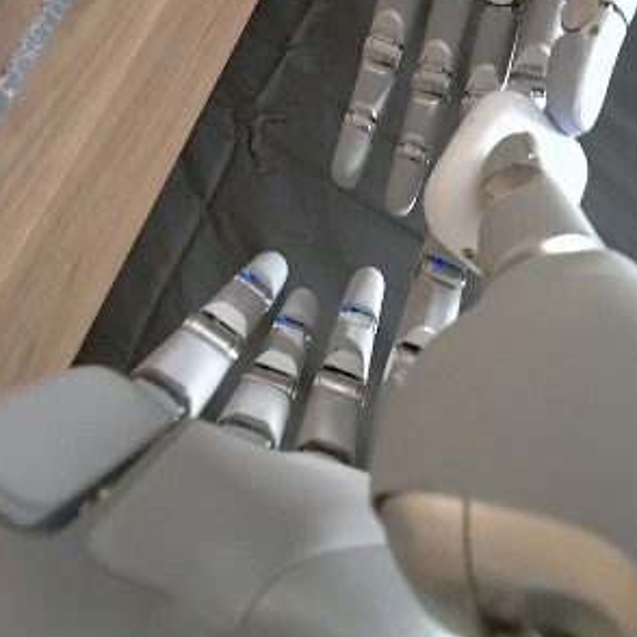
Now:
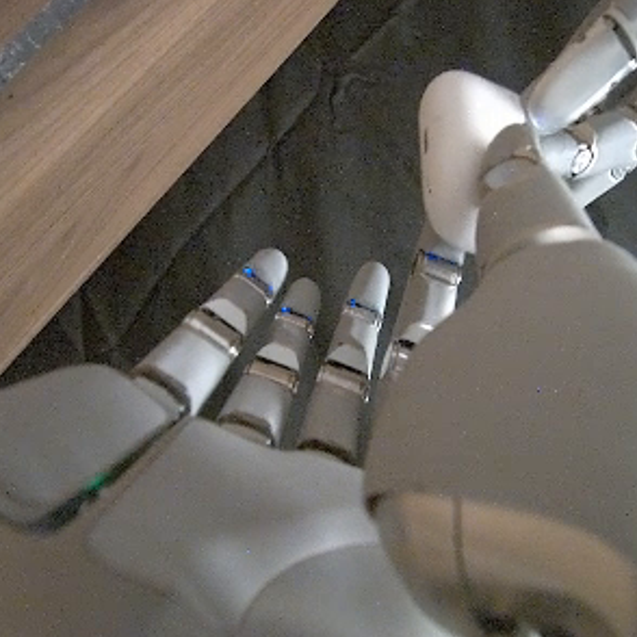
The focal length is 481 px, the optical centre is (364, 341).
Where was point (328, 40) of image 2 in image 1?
[231, 90]
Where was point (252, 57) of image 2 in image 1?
[163, 129]
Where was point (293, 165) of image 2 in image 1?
[230, 218]
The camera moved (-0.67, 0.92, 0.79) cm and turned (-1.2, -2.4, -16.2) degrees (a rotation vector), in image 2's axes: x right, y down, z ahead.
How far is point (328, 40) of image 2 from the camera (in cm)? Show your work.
In image 1: (231, 90)
Lens distortion: small, but non-square pixels can throw off triangulation
Estimated depth ≈ 61.5 cm
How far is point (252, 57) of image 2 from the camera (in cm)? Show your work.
In image 1: (163, 129)
Lens distortion: small, but non-square pixels can throw off triangulation
Estimated depth ≈ 50.7 cm
